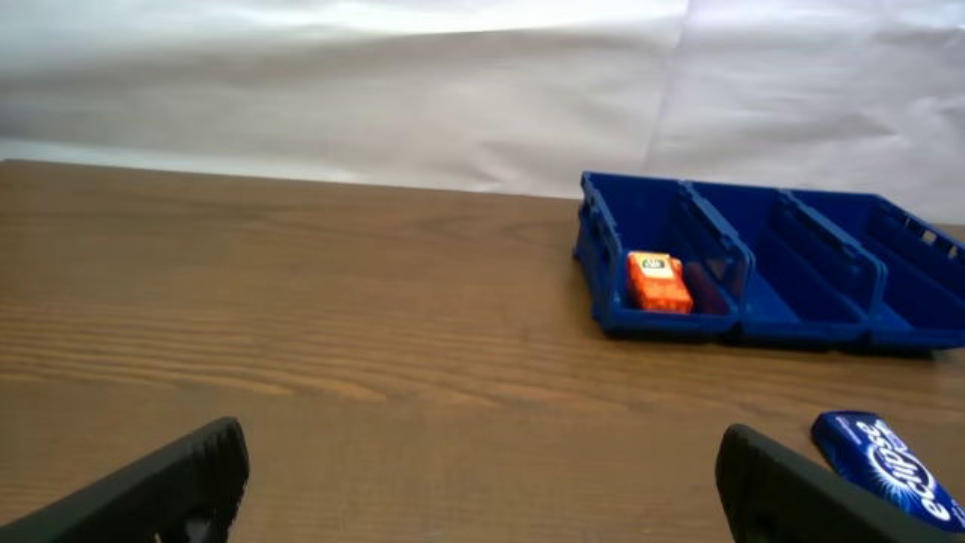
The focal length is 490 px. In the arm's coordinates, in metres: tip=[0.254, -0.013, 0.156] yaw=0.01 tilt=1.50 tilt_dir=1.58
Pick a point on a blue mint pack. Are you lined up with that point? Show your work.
Blue mint pack: at (869, 454)
Where the gripper would land if lowered straight down: below the picture
Gap right in the picture: about 0.231 m
Gap up in the picture: about 0.135 m
Picture right, in the arm's axes = (cos(yaw), sin(yaw)) = (cos(0.01), sin(0.01)) = (1.000, 0.010)
Picture up, in the arm's axes = (-sin(yaw), cos(yaw)) = (-0.010, 1.000)
Move = gap right * picture right + gap up * picture up = 0.231 * (1.000, 0.010) + 0.135 * (-0.010, 1.000) = (0.230, 0.137) m
New position = tip + move = (0.254, -0.013) + (0.230, 0.137) = (0.484, 0.124) m
Distance to move = sqrt(0.230^2 + 0.137^2) = 0.268 m
Lined up (within 0.02 m)? 0.268 >= 0.02, so no
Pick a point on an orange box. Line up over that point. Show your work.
Orange box: at (655, 270)
Where the gripper would land if lowered straight down: below the picture
Gap right in the picture: about 0.137 m
Gap up in the picture: about 0.280 m
Picture right, in the arm's axes = (cos(yaw), sin(yaw)) = (cos(0.01), sin(0.01)) = (1.000, 0.010)
Picture up, in the arm's axes = (-sin(yaw), cos(yaw)) = (-0.010, 1.000)
Move = gap right * picture right + gap up * picture up = 0.137 * (1.000, 0.010) + 0.280 * (-0.010, 1.000) = (0.134, 0.281) m
New position = tip + move = (0.254, -0.013) + (0.134, 0.281) = (0.388, 0.268) m
Distance to move = sqrt(0.134^2 + 0.281^2) = 0.311 m
Already lined up (within 0.02 m)? 0.311 >= 0.02, so no
